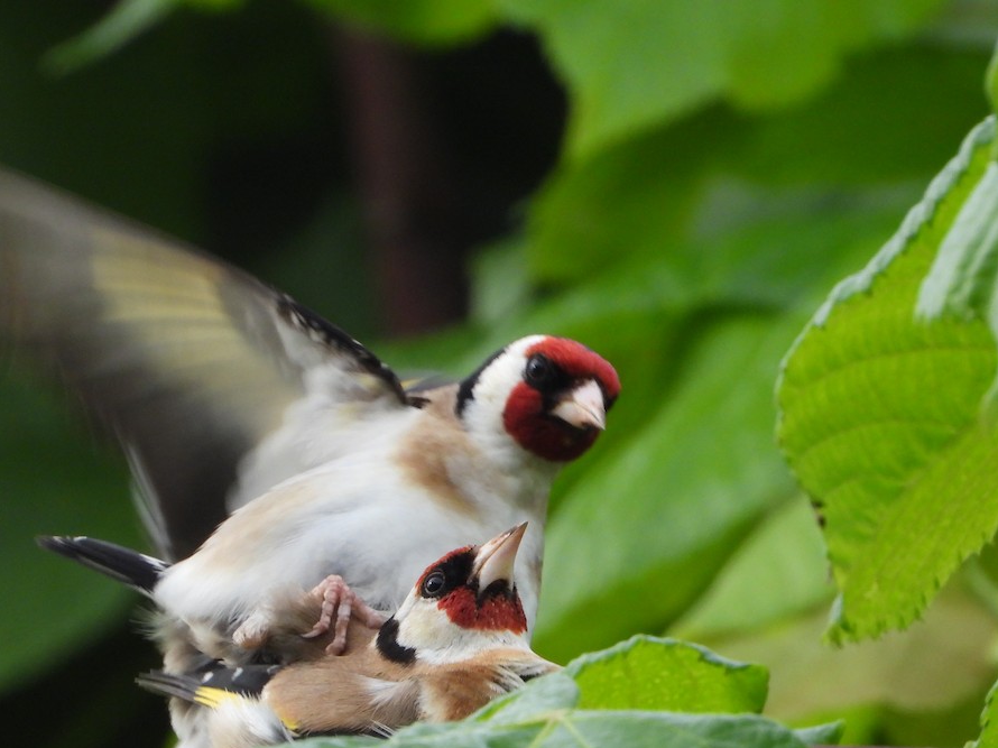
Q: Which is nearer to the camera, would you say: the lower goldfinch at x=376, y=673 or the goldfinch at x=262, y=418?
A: The lower goldfinch.
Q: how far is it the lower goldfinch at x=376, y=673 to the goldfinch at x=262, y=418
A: Around 10.6 centimeters, point to point.
